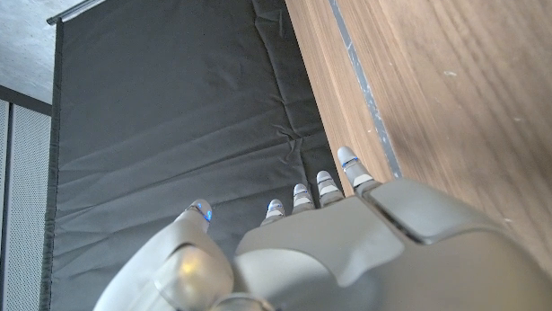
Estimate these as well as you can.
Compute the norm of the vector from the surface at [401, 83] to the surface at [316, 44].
0.262 meters

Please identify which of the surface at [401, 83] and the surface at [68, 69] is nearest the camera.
The surface at [401, 83]

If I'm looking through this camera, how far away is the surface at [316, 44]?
0.393 meters

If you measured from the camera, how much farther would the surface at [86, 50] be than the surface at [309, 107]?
0.169 meters

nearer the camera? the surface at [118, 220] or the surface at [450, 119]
The surface at [450, 119]

